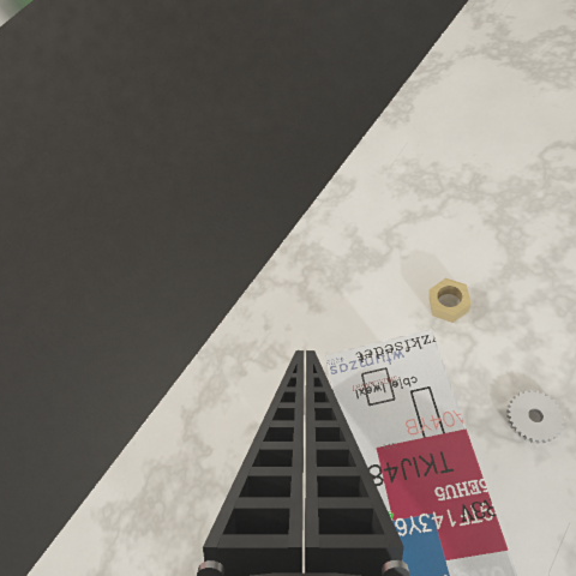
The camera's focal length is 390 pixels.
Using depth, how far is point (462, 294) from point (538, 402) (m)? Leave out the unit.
0.100
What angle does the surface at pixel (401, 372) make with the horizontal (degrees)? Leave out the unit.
0
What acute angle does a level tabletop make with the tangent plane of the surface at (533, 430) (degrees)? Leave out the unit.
0
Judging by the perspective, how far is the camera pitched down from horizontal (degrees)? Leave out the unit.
57
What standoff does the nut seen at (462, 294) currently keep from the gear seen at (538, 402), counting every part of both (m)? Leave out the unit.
0.075
